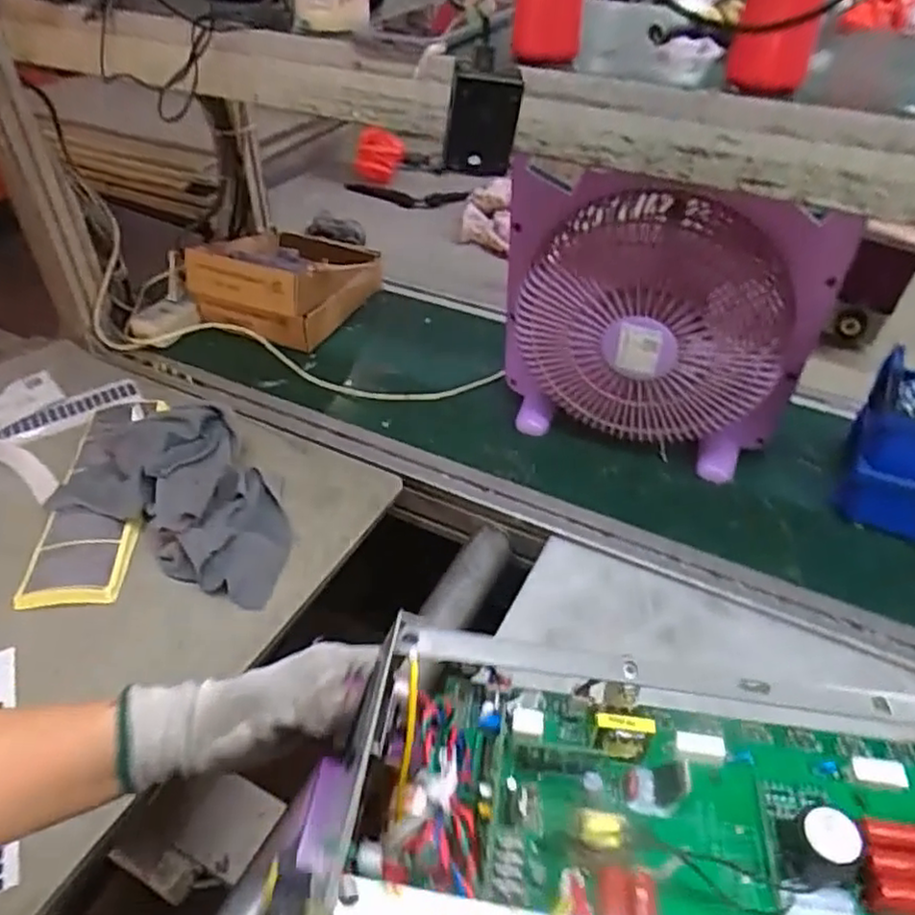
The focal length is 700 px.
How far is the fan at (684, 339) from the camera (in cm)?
72.9
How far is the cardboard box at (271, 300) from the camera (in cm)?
100.6
